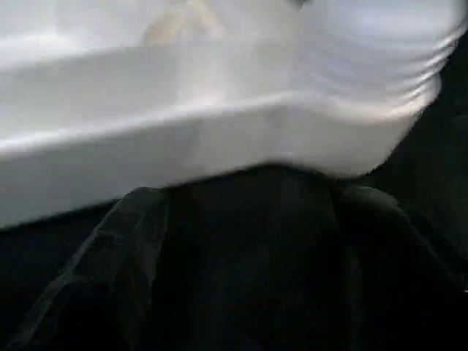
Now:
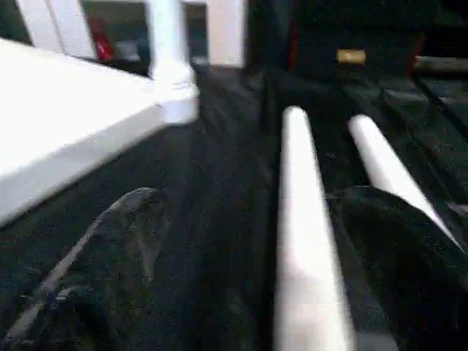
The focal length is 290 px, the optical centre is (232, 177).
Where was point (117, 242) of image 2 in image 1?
on the gripper
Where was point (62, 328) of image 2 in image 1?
on the gripper
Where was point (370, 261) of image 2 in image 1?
on the gripper
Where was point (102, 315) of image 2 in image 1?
on the gripper
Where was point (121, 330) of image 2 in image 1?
on the gripper
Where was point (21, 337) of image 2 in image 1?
on the gripper
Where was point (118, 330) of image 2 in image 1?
on the gripper
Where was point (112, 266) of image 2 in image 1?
on the gripper
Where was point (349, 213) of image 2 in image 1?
on the gripper
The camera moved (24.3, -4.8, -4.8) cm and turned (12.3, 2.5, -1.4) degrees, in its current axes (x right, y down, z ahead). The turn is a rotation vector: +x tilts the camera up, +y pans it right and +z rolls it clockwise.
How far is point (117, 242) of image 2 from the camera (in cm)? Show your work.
Match in image 1: it moves with the camera, so can't triangulate
Depth by eye ≈ 7.0 cm
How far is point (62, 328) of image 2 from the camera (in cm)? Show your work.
Match in image 1: it moves with the camera, so can't triangulate
Depth by eye ≈ 5.3 cm
